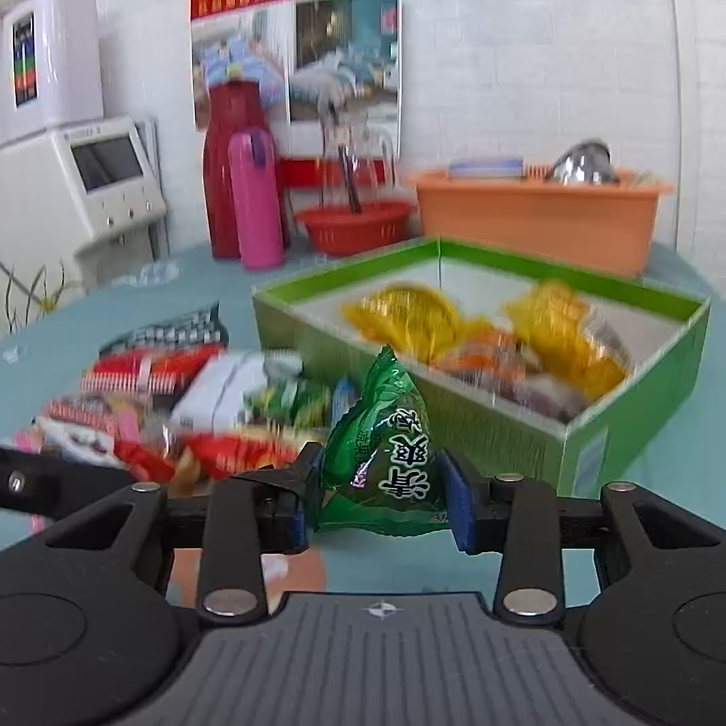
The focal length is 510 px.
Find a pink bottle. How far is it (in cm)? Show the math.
Position in the image: (256, 200)
Opposite edges: (232, 201), (279, 196)
Span in pixels = √((279 - 232)² + (201 - 196)²) = 47 px
Actual span ≈ 6.6 cm
Distance from the camera = focal length · actual span / span in pixels = 510 · 6.6 / 47 = 71.6 cm
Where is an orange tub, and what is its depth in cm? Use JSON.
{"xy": [539, 214], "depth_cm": 53.1}
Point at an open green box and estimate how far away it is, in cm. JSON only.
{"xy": [642, 406], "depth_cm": 24.8}
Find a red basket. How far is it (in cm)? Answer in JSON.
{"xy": [354, 226], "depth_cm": 69.6}
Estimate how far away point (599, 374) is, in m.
0.296
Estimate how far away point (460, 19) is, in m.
0.690
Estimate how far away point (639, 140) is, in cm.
68.8
